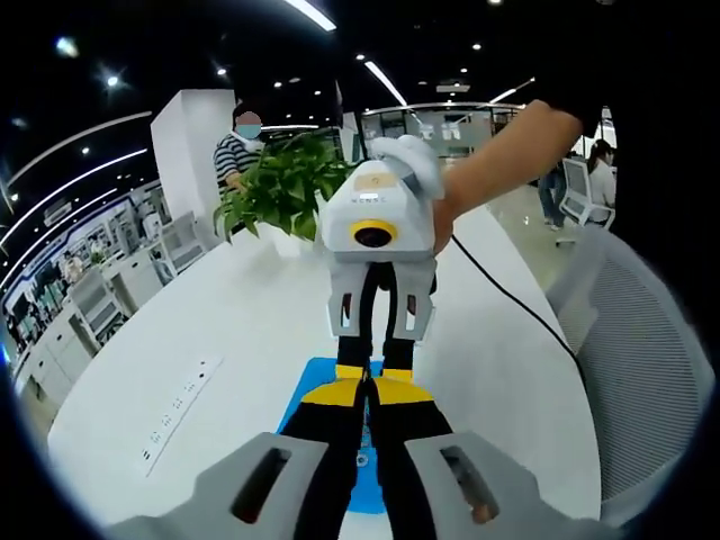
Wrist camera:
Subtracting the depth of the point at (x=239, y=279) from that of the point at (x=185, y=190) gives 67.0 in.
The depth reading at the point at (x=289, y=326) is 16.4 in.
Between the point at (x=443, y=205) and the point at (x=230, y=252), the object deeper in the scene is the point at (x=230, y=252).
